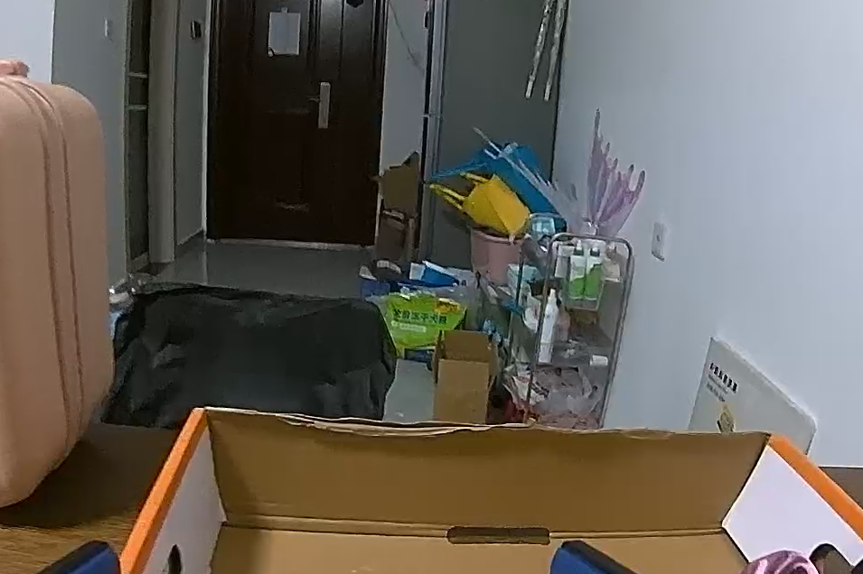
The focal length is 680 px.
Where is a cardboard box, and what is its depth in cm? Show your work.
Location: (464, 367)
Opposite edges: (433, 375), (493, 378)
Size in the image = sqrt((493 - 433)^2 + (378 - 375)^2) = 60 px
Real size ≈ 18.3 cm
Depth = focal length * real size / size in the image = 680 * 18.3 / 60 = 207.4 cm
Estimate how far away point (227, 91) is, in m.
4.337
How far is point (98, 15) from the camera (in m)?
2.551
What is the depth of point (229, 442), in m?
0.346
